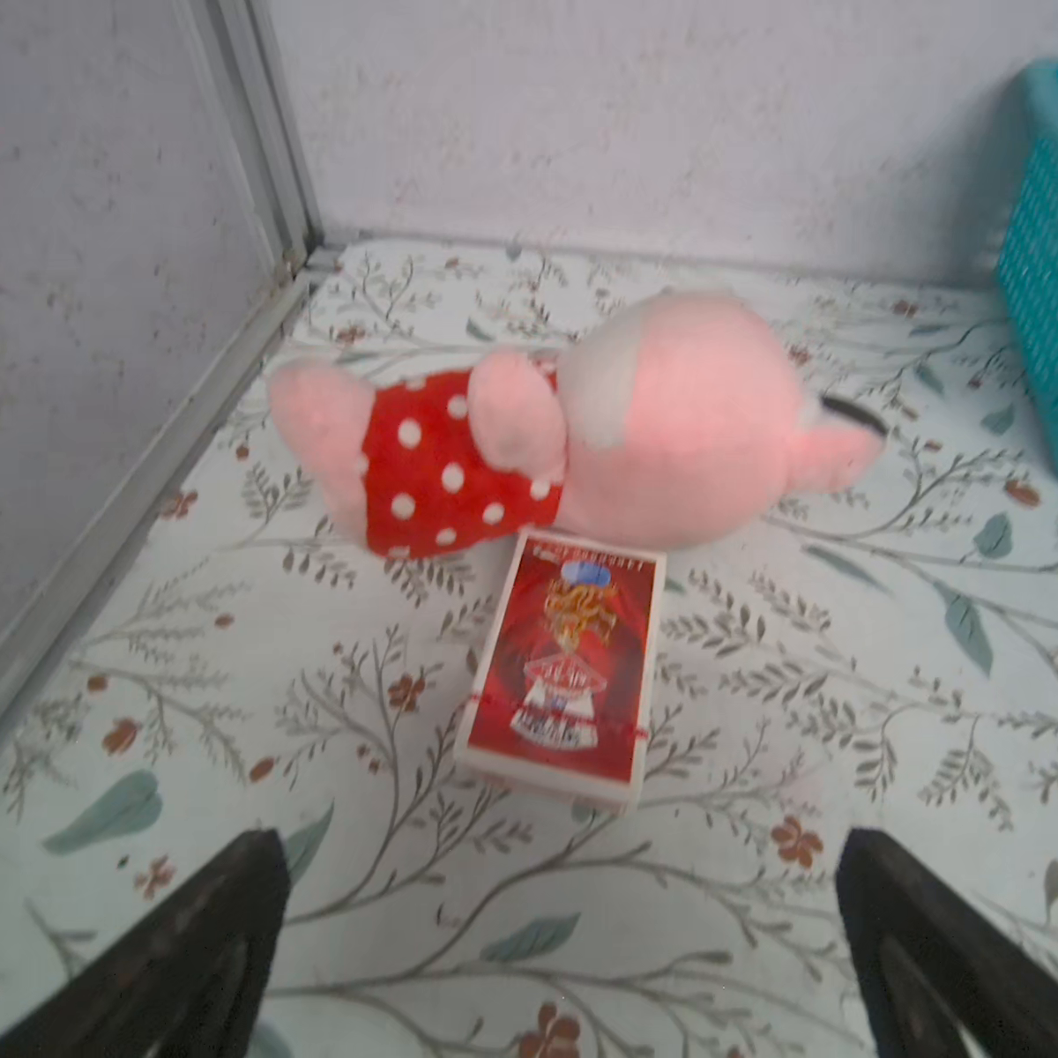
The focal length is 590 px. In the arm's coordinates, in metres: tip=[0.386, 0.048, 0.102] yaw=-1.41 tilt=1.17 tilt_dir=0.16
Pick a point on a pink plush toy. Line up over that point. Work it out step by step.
Pink plush toy: pixel (638, 443)
Where the gripper would land: (557, 954)
Offset right in the image ≈ 0.026 m
Offset up in the image ≈ 0.117 m
Image right, in the arm's axes = (cos(yaw), sin(yaw)) = (cos(-1.41), sin(-1.41)) = (0.160, -0.987)
Image up, in the arm's axes = (-sin(yaw), cos(yaw)) = (0.987, 0.160)
Move = offset right × image right + offset up × image up = 0.026 × (0.160, -0.987) + 0.117 × (0.987, 0.160) = (0.120, -0.007) m
Goal = tip + move = (0.386, 0.048) + (0.120, -0.007) = (0.506, 0.041) m
Length of the move = √(0.120² + (-0.007)²) = 0.120 m
Lined up before moving (within 0.02 m)? 0.120 ≥ 0.02, so no
